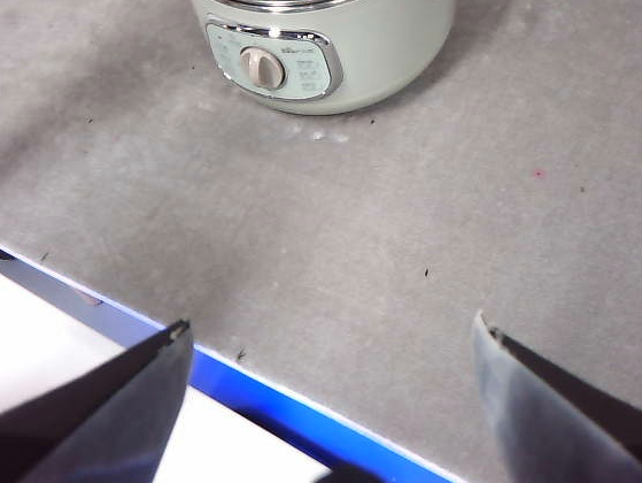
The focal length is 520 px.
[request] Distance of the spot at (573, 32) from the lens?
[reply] 492 mm.
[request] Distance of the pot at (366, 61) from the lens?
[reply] 424 mm.
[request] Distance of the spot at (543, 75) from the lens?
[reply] 477 mm.
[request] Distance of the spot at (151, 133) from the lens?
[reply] 533 mm.
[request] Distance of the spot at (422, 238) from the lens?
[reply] 427 mm.
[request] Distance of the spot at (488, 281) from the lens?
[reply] 399 mm.
